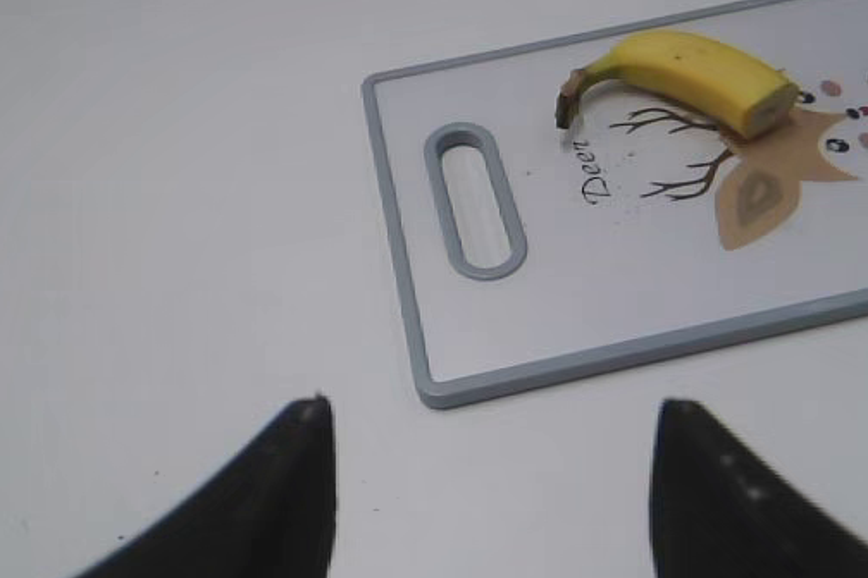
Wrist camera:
side shift to align with the board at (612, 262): 6.2 centimeters right
the board camera depth: 41.1 centimeters
the banana left-right relation to gripper: right
